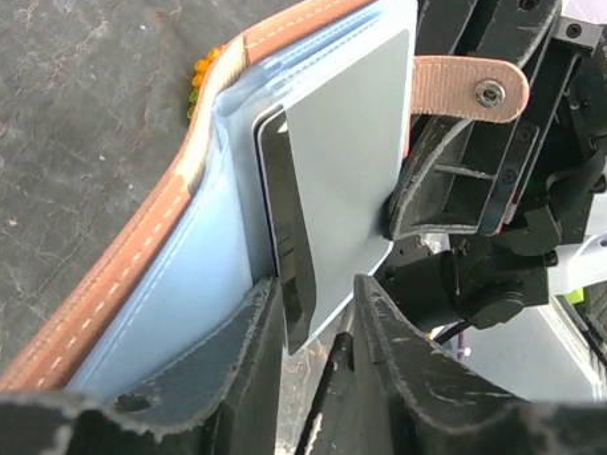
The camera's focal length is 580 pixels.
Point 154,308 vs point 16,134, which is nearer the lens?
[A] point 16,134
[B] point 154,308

B

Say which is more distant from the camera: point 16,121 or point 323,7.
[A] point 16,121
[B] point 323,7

A

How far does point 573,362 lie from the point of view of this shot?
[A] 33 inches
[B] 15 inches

A

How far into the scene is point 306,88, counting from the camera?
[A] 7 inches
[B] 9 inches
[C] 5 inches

C

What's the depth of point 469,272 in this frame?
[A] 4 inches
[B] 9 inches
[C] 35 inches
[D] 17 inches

D

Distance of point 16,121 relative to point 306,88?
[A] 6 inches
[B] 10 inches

B

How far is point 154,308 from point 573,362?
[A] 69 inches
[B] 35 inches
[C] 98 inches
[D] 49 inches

B

